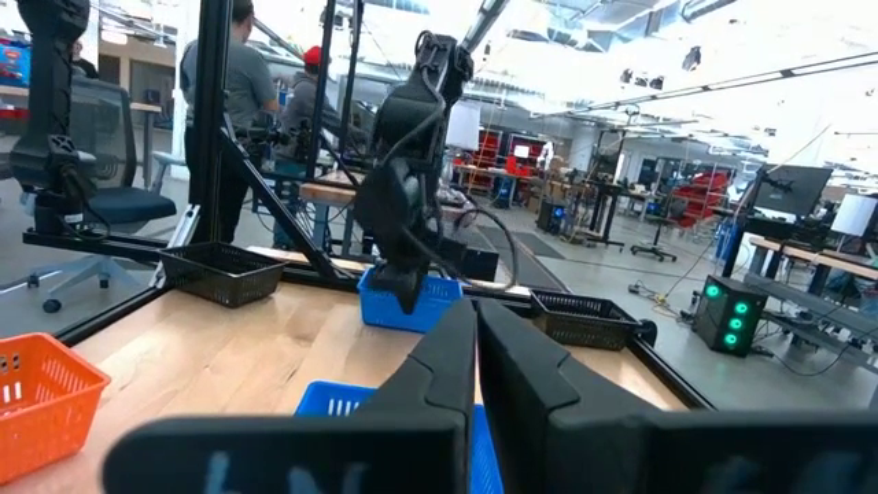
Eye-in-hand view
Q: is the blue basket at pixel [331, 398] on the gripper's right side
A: No.
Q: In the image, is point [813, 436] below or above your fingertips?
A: Below.
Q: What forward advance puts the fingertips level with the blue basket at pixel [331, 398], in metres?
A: 0.196
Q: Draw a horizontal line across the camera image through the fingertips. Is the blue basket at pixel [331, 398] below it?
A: Yes.
